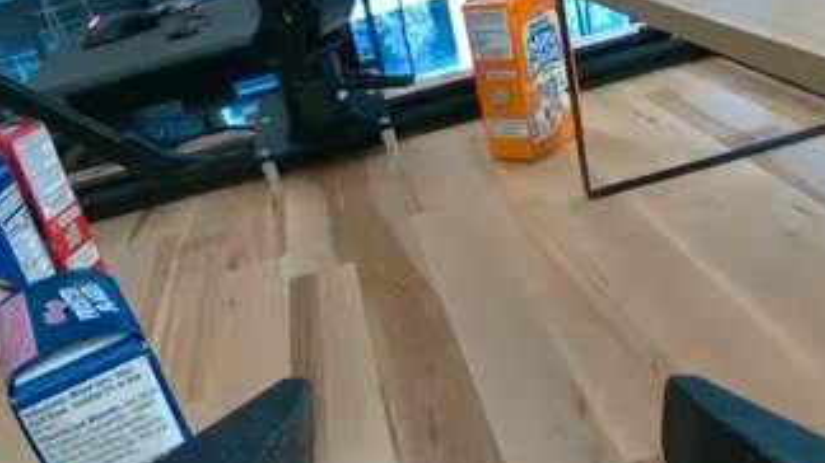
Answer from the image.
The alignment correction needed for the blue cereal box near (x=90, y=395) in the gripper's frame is 4.1 in to the left and 2.4 in down.
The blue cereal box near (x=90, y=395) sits 6.4 in from the gripper's fingertips.
